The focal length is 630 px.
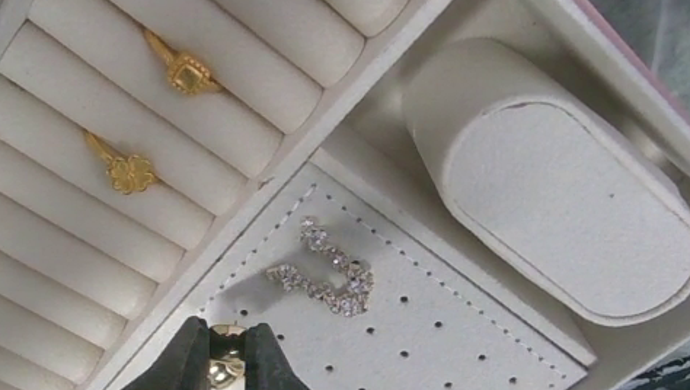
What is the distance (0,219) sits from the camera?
0.466ft

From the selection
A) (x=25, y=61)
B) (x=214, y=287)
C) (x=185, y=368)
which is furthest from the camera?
(x=214, y=287)

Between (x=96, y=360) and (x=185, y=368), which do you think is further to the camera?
(x=96, y=360)

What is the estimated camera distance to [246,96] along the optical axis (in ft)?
0.453

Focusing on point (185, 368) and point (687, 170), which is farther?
point (687, 170)

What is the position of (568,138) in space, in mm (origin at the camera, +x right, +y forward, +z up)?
(43, 132, 11)

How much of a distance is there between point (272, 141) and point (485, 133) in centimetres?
4.6

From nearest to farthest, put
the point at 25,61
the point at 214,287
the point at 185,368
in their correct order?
the point at 185,368 < the point at 25,61 < the point at 214,287

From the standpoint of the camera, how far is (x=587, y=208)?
14.0 cm

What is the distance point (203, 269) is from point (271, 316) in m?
0.022

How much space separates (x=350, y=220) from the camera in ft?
0.479

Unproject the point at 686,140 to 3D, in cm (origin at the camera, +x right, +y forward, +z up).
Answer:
(6.7, 13.5, 1.0)

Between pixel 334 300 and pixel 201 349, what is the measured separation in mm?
48

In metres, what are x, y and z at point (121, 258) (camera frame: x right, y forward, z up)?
(-0.056, 0.152, -0.016)

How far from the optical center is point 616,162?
136 millimetres

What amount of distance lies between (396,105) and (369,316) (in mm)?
55

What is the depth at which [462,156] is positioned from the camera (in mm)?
131

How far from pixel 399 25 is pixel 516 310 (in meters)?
0.076

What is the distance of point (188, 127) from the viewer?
0.455 feet

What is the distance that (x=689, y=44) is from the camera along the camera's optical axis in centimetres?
21.9

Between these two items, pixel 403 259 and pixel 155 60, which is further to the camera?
pixel 403 259

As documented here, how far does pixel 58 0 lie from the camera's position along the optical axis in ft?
0.406

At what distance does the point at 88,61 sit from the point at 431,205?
8.7cm
